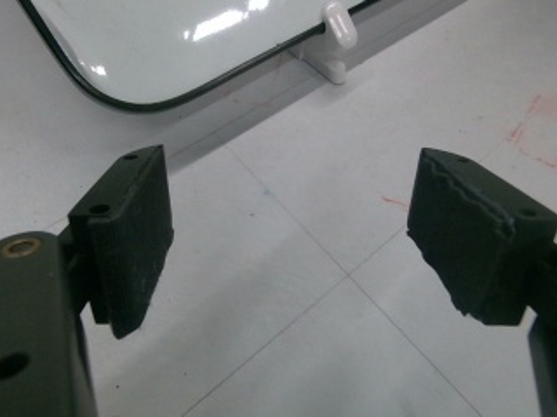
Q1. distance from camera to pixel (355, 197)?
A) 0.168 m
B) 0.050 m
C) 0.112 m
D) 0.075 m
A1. A)

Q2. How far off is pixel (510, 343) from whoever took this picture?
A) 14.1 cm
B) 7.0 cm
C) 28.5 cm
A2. A)

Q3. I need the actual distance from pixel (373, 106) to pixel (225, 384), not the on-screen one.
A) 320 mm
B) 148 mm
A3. B)

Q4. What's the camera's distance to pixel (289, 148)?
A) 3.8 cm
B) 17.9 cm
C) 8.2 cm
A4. B)

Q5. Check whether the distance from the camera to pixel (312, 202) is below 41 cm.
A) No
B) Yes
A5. B)

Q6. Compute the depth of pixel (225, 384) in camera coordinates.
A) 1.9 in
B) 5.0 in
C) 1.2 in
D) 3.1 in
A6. B)

